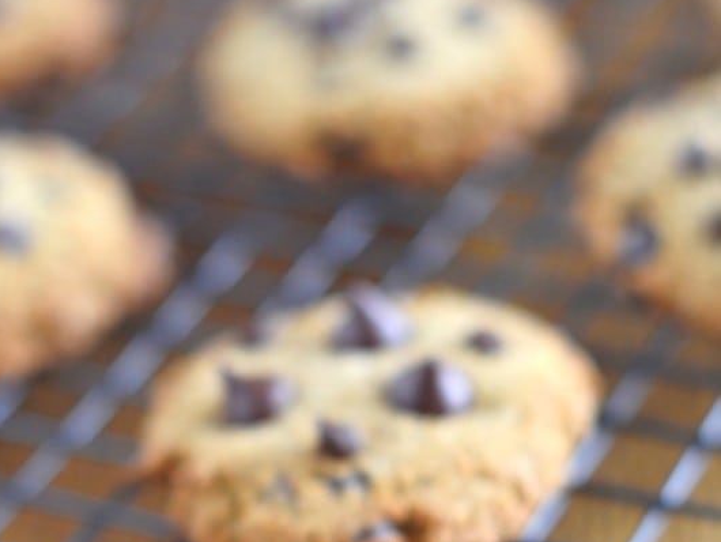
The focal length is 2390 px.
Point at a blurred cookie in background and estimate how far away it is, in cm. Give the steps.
Position in the image: (367, 440)
Edge pixels: (158, 477), (597, 390)
Apparent size = √((597 - 158)² + (477 - 390)²) = 448 px
Actual size ≈ 6.7 cm
Depth = focal length × actual size / apparent size = 2390 × 6.7 / 448 = 35.7 cm
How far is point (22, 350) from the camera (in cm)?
40.4
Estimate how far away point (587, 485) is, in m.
0.37
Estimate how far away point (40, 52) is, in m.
0.47
